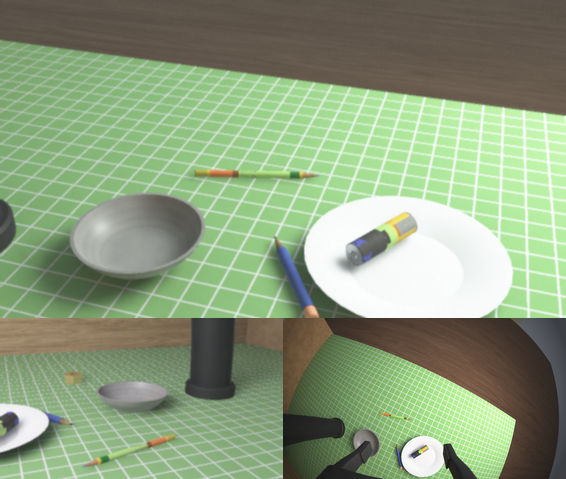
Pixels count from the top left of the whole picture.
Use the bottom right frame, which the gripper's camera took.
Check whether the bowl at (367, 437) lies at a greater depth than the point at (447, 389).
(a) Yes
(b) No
b
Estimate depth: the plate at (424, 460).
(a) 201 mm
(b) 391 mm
b
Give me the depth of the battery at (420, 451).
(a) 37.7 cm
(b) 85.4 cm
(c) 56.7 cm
a
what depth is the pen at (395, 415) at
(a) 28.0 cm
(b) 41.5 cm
b
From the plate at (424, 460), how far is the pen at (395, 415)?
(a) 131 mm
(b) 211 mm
b
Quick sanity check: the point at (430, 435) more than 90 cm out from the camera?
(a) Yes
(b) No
b
